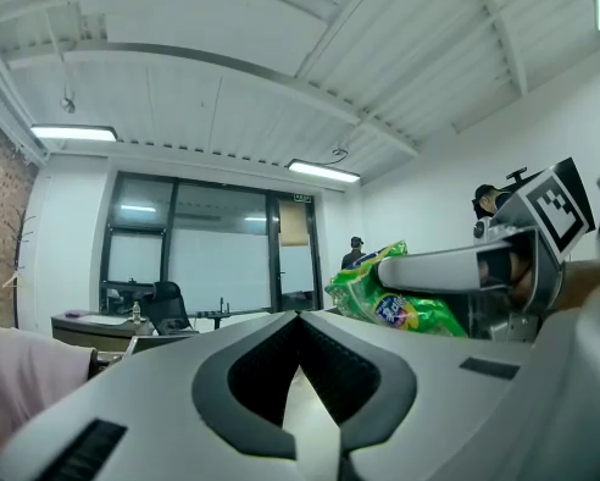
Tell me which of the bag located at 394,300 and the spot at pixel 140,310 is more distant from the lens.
The spot at pixel 140,310.
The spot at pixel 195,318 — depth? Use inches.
94.0in.
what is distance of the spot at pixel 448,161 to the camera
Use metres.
2.109m.
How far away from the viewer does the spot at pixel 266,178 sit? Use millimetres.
3032mm.
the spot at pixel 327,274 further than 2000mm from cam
Yes.
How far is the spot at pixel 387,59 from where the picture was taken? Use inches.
46.5in.
